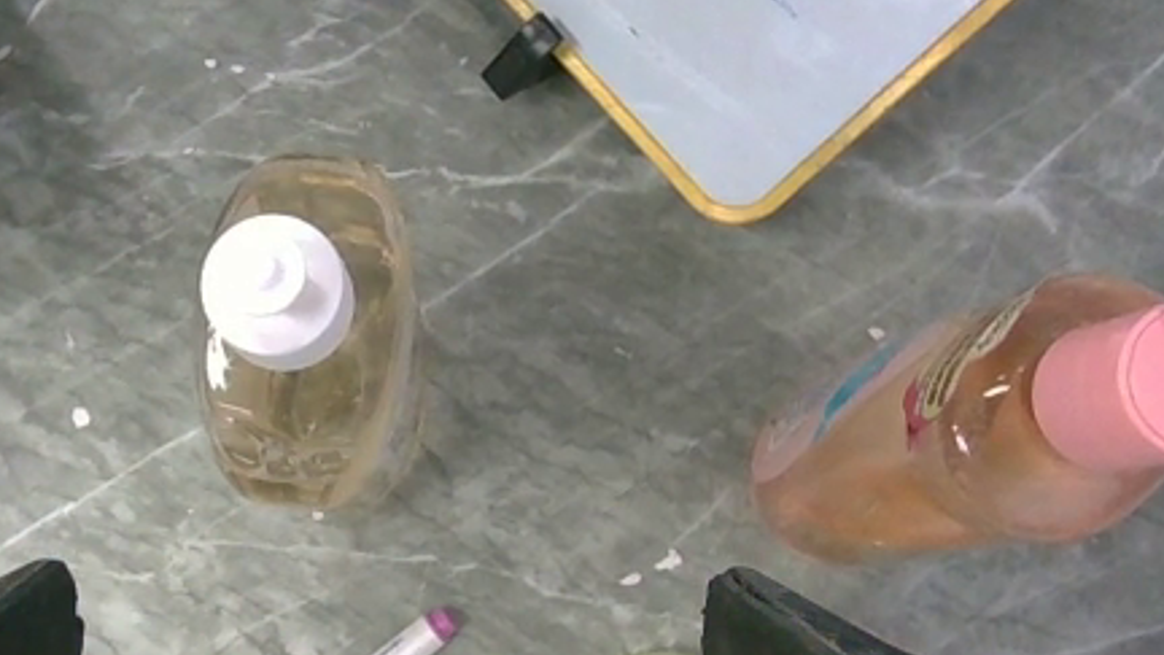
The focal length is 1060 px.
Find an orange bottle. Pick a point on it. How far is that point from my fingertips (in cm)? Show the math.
Where the fingertips would meet: at (407, 576), depth ≈ 14.9 cm
Orange bottle: at (1022, 421), depth ≈ 22.1 cm
Ahead = object depth - fingertip depth = 22.1 - 14.9 = 7.2 cm
Right of the fingertips ≈ 12.8 cm
Down from the fingertips ≈ -2.4 cm
Straight-line distance = sqrt(ahead^2 + right^2 + down^2) = sqrt(7.2^2 + 12.8^2 + (-2.4)^2) = 14.9 cm
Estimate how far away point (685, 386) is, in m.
0.395
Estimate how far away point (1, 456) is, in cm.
40.3
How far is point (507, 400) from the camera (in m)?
0.397
